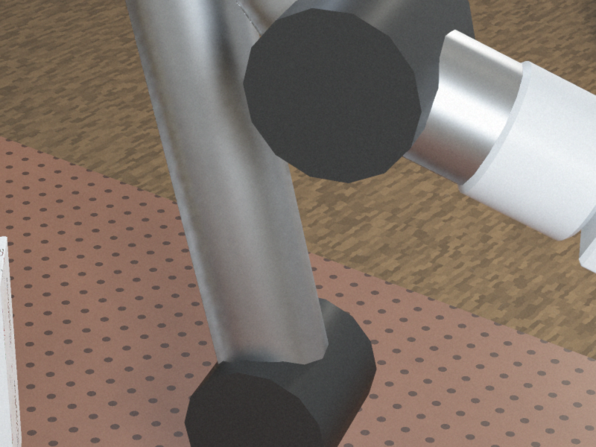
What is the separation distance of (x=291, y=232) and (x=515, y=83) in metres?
0.195

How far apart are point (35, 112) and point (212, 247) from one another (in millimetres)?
2343

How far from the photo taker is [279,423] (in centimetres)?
96.5

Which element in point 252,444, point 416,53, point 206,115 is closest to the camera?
point 416,53

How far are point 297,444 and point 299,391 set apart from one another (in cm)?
3.3

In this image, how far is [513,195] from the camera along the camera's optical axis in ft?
2.664

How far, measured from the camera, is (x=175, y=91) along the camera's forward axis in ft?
2.977

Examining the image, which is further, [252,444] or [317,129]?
[252,444]

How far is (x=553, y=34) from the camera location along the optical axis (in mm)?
3627

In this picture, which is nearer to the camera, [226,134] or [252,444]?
[226,134]

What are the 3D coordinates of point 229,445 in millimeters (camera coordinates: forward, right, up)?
(986, -40, -129)

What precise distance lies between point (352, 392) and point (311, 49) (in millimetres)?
290

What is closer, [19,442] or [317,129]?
[317,129]

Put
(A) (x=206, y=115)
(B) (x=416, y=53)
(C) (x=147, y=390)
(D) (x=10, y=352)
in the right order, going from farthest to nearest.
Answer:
(C) (x=147, y=390) > (D) (x=10, y=352) > (A) (x=206, y=115) > (B) (x=416, y=53)

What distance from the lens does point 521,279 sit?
270.9 cm

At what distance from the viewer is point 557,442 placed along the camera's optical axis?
1242mm

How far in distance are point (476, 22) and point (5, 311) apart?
266.4 cm

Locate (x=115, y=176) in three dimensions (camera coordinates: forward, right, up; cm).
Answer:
(299.9, -32.4, 8.2)

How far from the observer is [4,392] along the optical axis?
1.132 metres

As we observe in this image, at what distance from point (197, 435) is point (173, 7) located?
0.259 metres

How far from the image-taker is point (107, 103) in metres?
3.272

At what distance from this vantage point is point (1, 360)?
1120 mm

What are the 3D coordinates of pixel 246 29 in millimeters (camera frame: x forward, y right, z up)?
(907, -28, 104)
